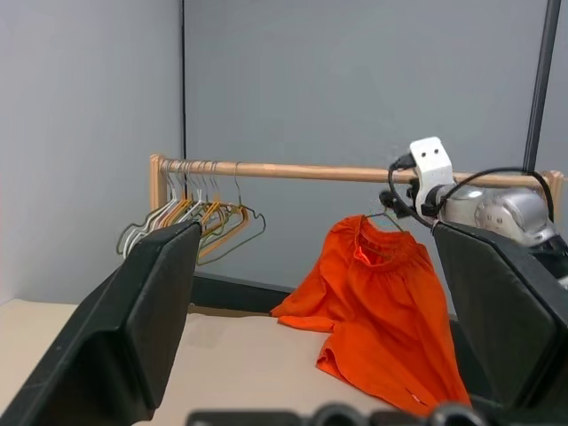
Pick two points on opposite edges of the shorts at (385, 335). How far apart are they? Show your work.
True size ≈ 23.1 cm
Edge pixels: (351, 384), (433, 270)
Size in pixels = sqrt((433 - 351)^2 + (384 - 270)^2) = 140 px
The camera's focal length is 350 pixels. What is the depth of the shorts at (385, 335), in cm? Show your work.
Depth = focal length * true size / size in pixels = 350 * 23.1 / 140 = 57.8 cm
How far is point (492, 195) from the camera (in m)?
0.376
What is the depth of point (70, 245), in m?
0.906
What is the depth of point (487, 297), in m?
0.078
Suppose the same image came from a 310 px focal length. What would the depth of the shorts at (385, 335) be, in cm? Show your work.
Depth = focal length * true size / size in pixels = 310 * 23.1 / 140 = 51.1 cm
